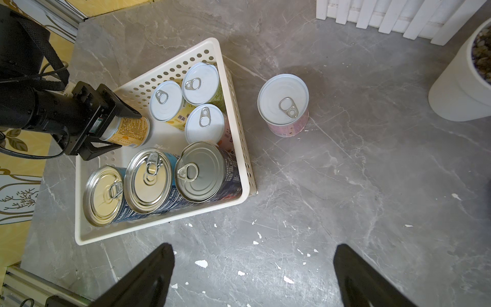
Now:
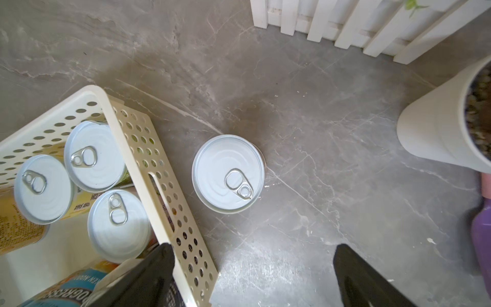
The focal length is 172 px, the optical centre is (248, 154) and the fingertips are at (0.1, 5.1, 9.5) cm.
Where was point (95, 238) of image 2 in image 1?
[187, 134]
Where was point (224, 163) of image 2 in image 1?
[281, 93]
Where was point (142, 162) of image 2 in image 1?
[230, 84]
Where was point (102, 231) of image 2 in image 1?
[192, 130]
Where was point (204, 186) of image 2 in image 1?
[264, 108]
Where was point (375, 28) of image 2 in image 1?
[412, 14]
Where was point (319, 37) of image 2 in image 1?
[366, 24]
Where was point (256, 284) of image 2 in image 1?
[284, 206]
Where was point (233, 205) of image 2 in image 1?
[282, 121]
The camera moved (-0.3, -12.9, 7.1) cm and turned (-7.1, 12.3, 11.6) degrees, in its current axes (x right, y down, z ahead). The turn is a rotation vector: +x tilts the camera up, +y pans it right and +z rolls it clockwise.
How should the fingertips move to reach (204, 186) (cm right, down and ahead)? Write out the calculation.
Match in image 1: (264, 108)
Lens distortion: small
With the camera's turn undone = (264, 108) rotated by (7.1, -12.3, -11.6) degrees = (215, 85)
Disparity in y = 85 - 186 = -101 px
Pixels from centre = 85 - 154 = -69 px
Depth = (focal length · move down - pixels from centre · move ahead) / disparity = (172 · (-12.9) - (-69) · 7.1) / (-101) = (-2218.8 - (-489.9)) / (-101) = -1728.9 / (-101) = 17.1 cm
Right of the camera ≈ -4.4 cm
Down from the camera ≈ 3.0 cm
From the fingertips = (right, down, depth) - fingertips = (-4.4, 3.0, 17.1) - (0.1, 5.1, 9.5) = (-4.5, -2.1, 7.6) cm
If I closed now, would that point be between the fingertips? no
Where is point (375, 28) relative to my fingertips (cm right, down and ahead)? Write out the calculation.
Match in image 1: (412, 14)
Lens distortion: small, but non-square pixels can throw off triangulation
Depth by eye ≈ 18.8 cm
Right of the camera ≈ 13.9 cm
Down from the camera ≈ -12.9 cm
From the fingertips = (right, down, depth) - fingertips = (13.9, -12.9, 18.8) - (0.1, 5.1, 9.5) = (13.8, -18.0, 9.3) cm
If I closed now, would that point be between the fingertips? no
